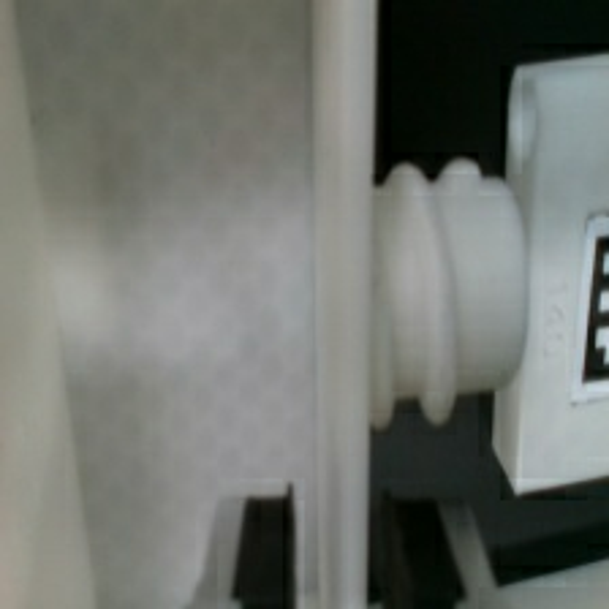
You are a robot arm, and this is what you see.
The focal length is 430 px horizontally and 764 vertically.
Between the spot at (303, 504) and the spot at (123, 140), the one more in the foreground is the spot at (123, 140).
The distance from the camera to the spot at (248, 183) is four inches.
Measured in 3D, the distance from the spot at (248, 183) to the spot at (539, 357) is three inches.
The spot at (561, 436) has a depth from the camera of four inches.
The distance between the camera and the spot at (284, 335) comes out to four inches.
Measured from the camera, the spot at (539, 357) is four inches away.
